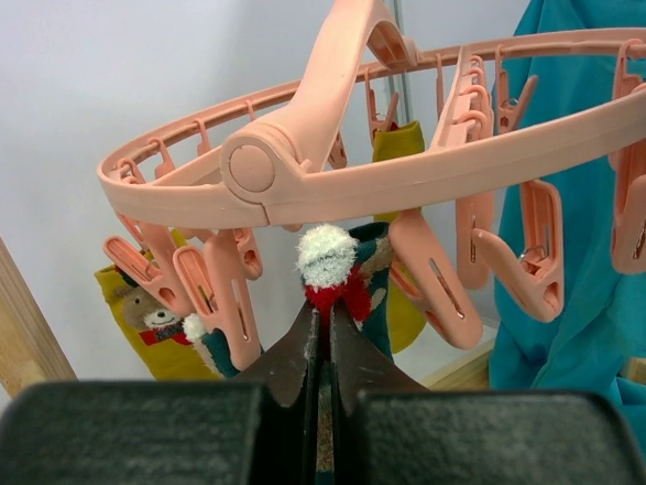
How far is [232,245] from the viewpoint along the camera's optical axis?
164 millimetres

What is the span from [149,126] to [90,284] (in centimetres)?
18.4

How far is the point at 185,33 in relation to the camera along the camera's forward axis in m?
0.485

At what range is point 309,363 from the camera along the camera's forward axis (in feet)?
0.298

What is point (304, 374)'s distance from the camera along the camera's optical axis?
0.084m

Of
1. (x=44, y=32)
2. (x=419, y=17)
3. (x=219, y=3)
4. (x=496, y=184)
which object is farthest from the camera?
(x=419, y=17)

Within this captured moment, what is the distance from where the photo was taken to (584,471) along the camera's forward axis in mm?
30

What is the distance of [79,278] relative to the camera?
455 millimetres

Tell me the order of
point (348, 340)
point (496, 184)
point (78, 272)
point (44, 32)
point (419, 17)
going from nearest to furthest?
1. point (348, 340)
2. point (496, 184)
3. point (44, 32)
4. point (78, 272)
5. point (419, 17)

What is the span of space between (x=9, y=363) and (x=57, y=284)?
0.282m

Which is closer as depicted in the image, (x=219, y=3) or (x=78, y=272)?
(x=78, y=272)

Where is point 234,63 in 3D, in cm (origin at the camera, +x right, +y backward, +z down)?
(-10.7, -52.8, -21.7)

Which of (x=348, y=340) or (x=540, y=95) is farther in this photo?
(x=540, y=95)

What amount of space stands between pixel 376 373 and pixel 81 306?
0.465 metres

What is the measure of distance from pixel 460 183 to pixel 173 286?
0.132m

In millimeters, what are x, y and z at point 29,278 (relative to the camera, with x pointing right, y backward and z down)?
(-291, -425, 36)

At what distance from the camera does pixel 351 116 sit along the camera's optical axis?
66.1 centimetres

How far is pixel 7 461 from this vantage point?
3.1 centimetres

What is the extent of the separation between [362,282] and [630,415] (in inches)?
18.10

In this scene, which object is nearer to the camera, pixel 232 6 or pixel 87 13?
pixel 87 13

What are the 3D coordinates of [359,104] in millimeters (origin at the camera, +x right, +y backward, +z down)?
(56, -666, -212)

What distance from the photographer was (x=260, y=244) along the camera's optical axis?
0.599 m

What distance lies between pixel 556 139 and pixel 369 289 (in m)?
0.072
